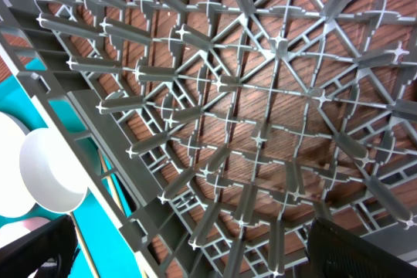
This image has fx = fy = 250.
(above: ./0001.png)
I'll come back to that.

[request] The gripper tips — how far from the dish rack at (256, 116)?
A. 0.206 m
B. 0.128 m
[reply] A
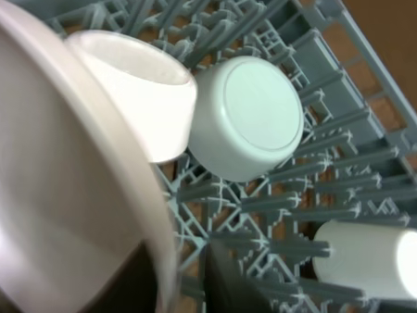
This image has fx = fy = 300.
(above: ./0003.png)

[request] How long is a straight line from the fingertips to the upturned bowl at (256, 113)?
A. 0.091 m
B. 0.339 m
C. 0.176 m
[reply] C
